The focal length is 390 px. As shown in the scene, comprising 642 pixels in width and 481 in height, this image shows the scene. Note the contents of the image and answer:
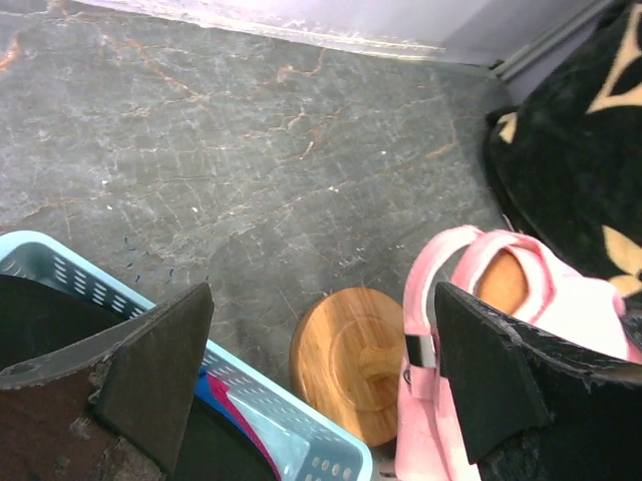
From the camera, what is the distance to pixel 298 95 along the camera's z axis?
483 mm

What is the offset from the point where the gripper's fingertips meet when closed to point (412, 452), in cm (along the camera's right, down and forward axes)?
(5.5, 11.1, 8.9)

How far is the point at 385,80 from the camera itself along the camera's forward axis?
0.58 meters

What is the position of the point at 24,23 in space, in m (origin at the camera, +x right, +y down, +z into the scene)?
(-0.272, -0.194, 0.349)

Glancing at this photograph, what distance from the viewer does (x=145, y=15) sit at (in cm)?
41.1

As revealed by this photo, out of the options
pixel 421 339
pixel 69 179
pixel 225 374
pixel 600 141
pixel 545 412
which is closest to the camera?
pixel 545 412

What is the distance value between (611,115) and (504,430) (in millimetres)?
505

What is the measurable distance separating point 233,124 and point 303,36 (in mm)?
178

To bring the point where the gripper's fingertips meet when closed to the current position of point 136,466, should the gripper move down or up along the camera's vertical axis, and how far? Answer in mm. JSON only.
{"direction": "down", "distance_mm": 33}

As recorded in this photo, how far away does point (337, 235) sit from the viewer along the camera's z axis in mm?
448

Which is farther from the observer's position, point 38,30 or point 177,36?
point 177,36

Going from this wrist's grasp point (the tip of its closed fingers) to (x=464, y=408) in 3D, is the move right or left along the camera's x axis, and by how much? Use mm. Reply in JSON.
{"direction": "right", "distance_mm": 43}

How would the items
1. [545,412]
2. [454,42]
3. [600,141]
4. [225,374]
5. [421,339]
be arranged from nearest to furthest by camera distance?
[545,412] → [421,339] → [225,374] → [600,141] → [454,42]

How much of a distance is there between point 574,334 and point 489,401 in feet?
0.48

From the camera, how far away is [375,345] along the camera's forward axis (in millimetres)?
401

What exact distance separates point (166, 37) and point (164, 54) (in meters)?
0.02

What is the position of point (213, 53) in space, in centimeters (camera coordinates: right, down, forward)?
(-12.9, -21.1, 43.9)

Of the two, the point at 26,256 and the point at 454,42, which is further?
the point at 454,42

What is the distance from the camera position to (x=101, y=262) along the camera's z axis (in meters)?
0.32

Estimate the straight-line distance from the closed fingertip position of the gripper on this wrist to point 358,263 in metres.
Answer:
0.30

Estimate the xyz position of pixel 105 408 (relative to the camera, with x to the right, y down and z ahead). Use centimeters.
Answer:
(-4.4, 3.3, 7.6)

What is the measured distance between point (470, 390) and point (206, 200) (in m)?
0.33

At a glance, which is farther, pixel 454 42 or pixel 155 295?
pixel 454 42

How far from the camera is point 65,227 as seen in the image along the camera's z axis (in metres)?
0.32

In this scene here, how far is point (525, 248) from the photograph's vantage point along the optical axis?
0.795 feet

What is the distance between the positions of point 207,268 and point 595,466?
1.111 feet

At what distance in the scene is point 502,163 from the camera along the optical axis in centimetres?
57.8
